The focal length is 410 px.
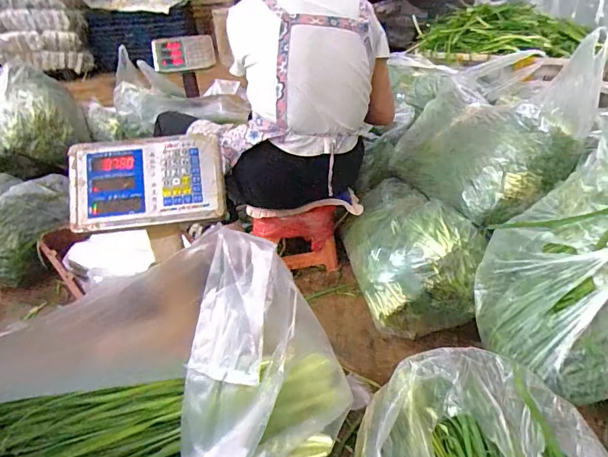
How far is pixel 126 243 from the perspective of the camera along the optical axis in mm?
1485

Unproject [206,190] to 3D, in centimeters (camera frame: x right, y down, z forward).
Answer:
(-15.8, -6.1, 65.9)

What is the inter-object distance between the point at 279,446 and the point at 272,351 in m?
0.177

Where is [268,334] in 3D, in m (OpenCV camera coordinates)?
(-0.031, 0.090, 0.348)

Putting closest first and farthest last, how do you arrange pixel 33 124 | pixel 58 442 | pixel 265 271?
1. pixel 265 271
2. pixel 58 442
3. pixel 33 124

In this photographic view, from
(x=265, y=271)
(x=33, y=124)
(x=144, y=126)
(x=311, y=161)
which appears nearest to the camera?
(x=265, y=271)

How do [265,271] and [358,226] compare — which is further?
[358,226]

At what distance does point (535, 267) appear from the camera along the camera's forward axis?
0.642 meters

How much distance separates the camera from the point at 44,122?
5.541 ft

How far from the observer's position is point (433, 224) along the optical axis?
924 millimetres

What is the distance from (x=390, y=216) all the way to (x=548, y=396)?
0.594 meters

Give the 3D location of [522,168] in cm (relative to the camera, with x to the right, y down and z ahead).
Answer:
(47.1, -12.8, 88.2)

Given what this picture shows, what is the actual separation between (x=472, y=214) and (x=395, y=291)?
250 mm

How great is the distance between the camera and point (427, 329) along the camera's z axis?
934mm

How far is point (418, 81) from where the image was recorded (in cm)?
143.9

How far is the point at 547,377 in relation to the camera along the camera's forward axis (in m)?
0.592

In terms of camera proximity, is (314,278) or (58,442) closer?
(58,442)

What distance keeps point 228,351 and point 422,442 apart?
32.9 cm

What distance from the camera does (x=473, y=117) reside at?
103.7 centimetres

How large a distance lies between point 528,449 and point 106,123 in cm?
194.4

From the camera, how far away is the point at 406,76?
4.917 ft

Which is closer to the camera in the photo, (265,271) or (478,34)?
(265,271)

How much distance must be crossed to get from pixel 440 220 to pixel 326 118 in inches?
13.83
